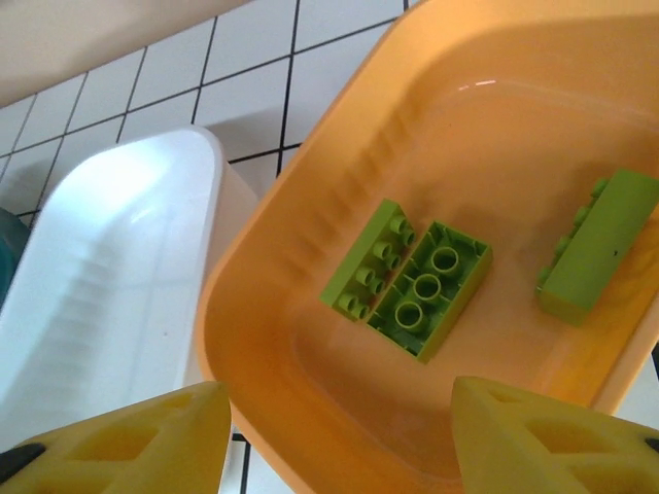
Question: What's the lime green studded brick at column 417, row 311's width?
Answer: 3.5 centimeters

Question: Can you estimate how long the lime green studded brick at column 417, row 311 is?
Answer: 6.2 centimeters

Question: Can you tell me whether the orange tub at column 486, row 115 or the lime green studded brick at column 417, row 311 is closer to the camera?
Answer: The lime green studded brick

